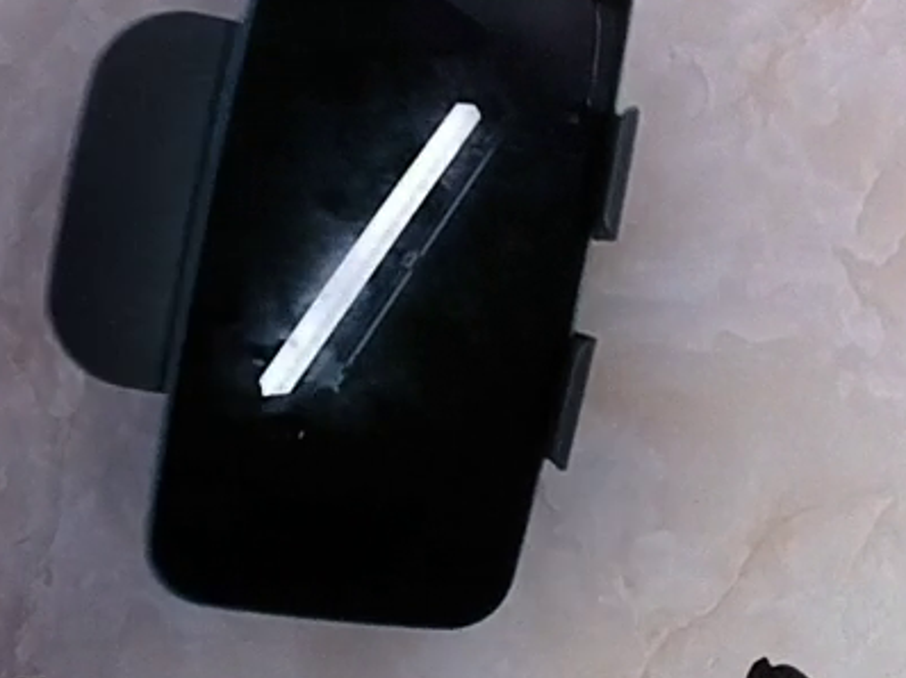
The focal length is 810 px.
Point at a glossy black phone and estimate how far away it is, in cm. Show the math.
Position in the image: (417, 126)
Edges: (209, 200), (581, 270)
Size in the image = √((581 − 209)² + (270 − 200)²) = 379 px
Actual size ≈ 6.7 cm
Distance from the camera = focal length × actual size / size in the image = 810 × 6.7 / 379 = 14.3 cm
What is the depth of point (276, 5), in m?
0.13
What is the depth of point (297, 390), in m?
0.14
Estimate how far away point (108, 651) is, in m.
0.21
